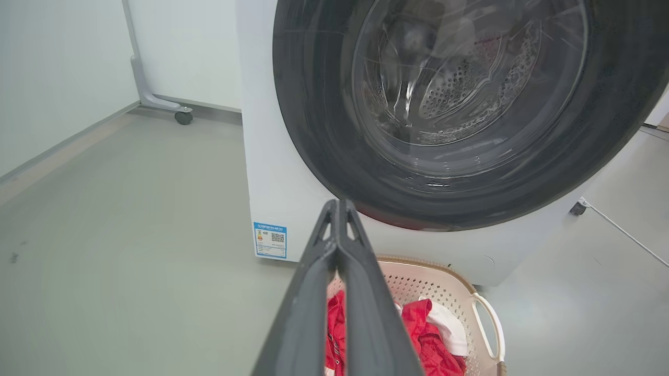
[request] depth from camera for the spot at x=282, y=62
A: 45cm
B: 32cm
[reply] B
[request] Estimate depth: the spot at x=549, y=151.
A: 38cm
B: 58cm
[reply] A
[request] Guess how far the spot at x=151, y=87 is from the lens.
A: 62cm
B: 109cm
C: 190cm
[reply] B
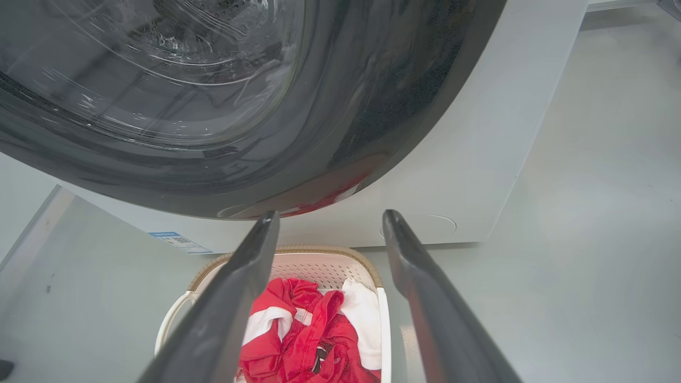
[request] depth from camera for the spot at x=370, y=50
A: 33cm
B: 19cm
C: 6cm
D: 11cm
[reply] B
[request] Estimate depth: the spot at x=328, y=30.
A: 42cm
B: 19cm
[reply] B
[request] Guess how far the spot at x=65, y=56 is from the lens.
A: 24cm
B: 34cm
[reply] A
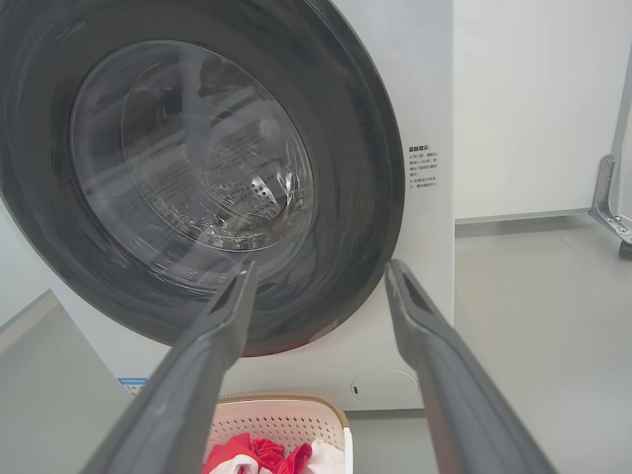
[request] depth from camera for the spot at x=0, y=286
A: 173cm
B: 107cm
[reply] B
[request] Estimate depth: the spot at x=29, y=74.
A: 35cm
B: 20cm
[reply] A
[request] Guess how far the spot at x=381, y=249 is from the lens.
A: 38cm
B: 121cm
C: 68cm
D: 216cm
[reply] A
